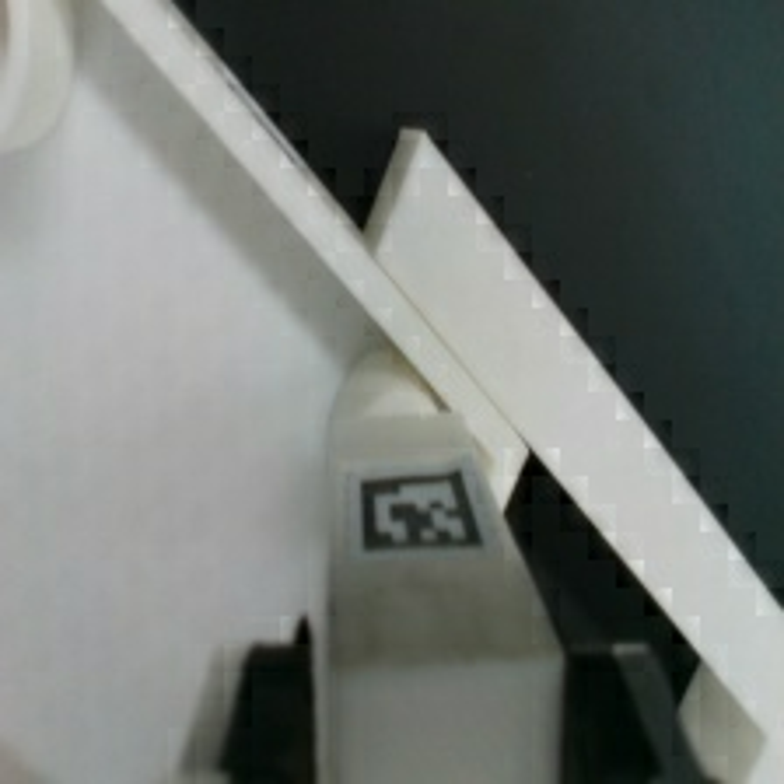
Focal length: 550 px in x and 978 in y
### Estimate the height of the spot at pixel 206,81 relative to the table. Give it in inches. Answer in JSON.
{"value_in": 1.1}

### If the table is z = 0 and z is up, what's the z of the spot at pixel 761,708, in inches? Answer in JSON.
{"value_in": 1.2}

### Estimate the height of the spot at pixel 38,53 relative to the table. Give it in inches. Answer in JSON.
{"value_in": 1.0}

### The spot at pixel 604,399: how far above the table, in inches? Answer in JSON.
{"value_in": 1.2}

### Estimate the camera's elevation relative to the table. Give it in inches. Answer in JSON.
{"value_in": 6.2}

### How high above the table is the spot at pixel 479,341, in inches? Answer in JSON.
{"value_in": 1.1}

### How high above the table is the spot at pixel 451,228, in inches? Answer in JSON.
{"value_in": 1.1}

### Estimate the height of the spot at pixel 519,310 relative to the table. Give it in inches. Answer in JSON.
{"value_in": 1.2}

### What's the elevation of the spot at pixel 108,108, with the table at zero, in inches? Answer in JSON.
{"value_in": 0.0}

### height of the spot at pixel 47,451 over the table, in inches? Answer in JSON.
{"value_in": 0.0}

